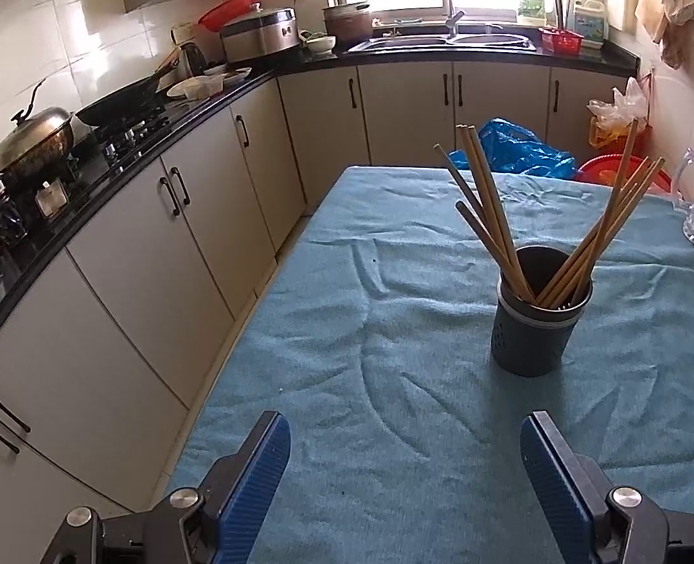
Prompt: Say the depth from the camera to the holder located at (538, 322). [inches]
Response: about 11.3 in

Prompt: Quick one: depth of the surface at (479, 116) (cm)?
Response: about 137.8 cm

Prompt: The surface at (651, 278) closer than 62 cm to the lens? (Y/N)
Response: Y

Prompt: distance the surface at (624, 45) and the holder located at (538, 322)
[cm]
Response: about 156.5 cm

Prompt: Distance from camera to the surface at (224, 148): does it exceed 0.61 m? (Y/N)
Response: Y

